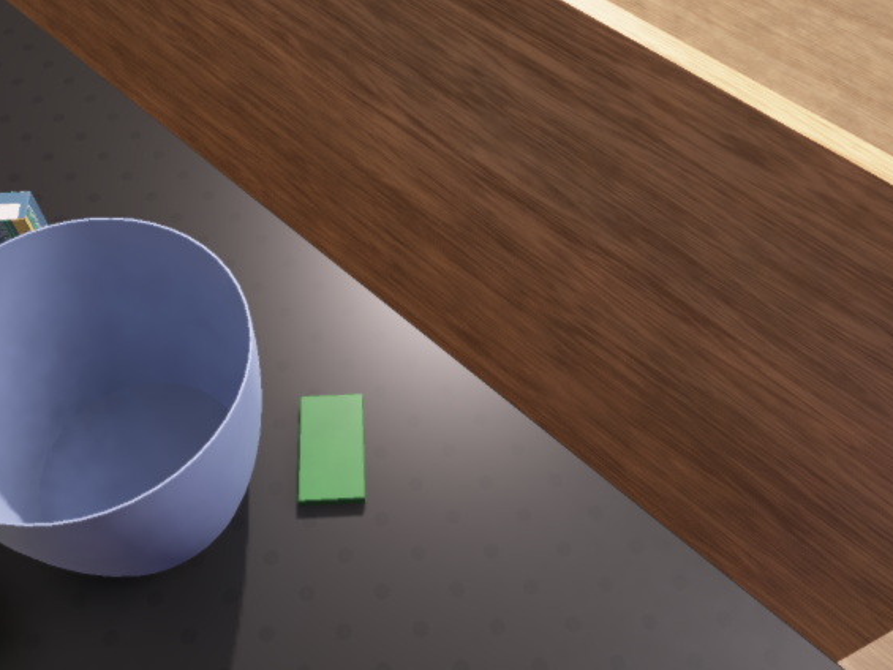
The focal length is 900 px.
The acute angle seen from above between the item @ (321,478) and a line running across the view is 86 deg.
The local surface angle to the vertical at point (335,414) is 90 deg.
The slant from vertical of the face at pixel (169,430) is 90 deg.
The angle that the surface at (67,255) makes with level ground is 87 deg.
